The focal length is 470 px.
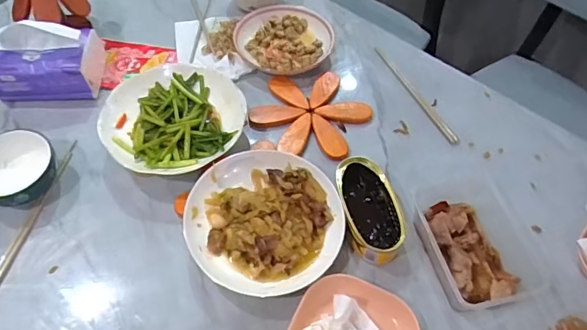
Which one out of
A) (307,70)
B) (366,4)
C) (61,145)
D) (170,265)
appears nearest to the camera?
(170,265)

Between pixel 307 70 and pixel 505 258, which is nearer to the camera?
pixel 505 258

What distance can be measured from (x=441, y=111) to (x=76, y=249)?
0.60 metres

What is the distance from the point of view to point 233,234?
2.017ft

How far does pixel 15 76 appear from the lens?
714mm

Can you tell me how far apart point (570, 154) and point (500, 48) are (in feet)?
3.01

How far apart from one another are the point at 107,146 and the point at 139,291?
206 millimetres

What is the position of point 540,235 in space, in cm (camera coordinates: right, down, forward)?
(34.5, 9.9, 65.9)

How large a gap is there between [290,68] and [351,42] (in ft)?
0.53

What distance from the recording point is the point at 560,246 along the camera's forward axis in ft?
2.13

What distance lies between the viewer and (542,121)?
777 millimetres

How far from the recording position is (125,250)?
24.53 inches

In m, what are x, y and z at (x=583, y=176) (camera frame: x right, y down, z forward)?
(0.444, 0.018, 0.722)

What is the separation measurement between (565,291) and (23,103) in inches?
33.13

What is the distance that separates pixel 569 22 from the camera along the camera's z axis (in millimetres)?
1485

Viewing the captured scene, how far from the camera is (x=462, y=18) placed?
160.4 cm

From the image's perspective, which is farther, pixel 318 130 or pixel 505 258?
pixel 318 130

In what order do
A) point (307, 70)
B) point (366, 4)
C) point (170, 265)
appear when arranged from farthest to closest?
1. point (366, 4)
2. point (307, 70)
3. point (170, 265)

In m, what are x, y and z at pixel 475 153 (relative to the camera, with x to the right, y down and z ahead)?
(0.286, -0.018, 0.738)

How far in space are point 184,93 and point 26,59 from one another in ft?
0.80

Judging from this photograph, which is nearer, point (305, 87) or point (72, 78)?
point (72, 78)

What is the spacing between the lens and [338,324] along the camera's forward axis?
0.54 metres

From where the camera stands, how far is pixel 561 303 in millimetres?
597
